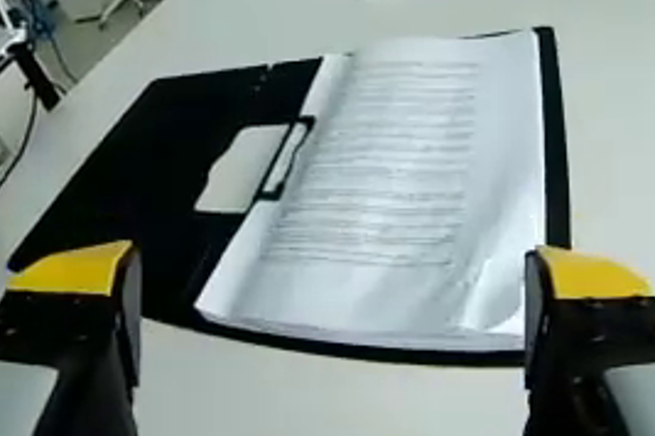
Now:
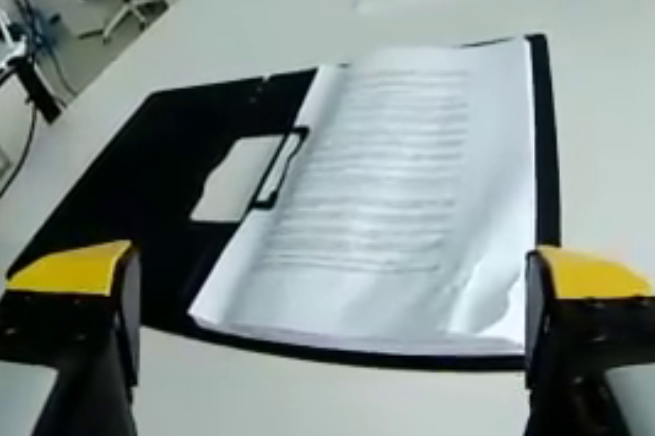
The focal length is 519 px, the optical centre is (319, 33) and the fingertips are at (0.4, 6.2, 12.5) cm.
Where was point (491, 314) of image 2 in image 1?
[503, 309]
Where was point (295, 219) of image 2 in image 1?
[303, 211]
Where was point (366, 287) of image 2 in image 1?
[377, 281]
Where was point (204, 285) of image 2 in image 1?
[211, 277]
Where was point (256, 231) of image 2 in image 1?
[263, 222]
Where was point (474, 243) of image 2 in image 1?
[484, 238]
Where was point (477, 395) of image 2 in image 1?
[487, 391]
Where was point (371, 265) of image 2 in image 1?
[381, 259]
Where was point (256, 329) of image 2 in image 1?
[263, 323]
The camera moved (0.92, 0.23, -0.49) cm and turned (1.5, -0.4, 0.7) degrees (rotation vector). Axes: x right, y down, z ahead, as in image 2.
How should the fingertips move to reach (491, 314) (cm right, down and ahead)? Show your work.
Same point in image 1: (503, 309)
Lens distortion: too large to triangulate
Depth by eye ~ 23.3 cm
Right of the camera ~ 9.0 cm
Down from the camera ~ 14.8 cm
From the fingertips = (right, down, depth) - fingertips = (9.0, 14.8, 23.3) - (0.4, 6.2, 12.5) = (8.6, 8.6, 10.8) cm
Between the fingers? no
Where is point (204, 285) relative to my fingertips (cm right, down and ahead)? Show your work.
Same point in image 1: (211, 277)
Lens distortion: large, but it mostly cancels out here
Without the rotation = (211, 277) rotated by (-1.5, 0.4, -0.7) degrees = (217, 295)
Disparity in x = 217 - 204 = 13 px
Pixels from centre = 217 - 319 = -102 px
Depth = (focal length * move right - pixels from centre * move ahead) / disparity = (519 * 0.92 - (-102) * (-0.49)) / 13 = (477.48 - 49.98) / 13 = 427.5 / 13 = 32.9 cm
Right of the camera ~ -8.1 cm
Down from the camera ~ 17.9 cm
From the fingertips = (right, down, depth) - fingertips = (-8.1, 17.9, 32.9) - (0.4, 6.2, 12.5) = (-8.5, 11.7, 20.4) cm
Between the fingers? no
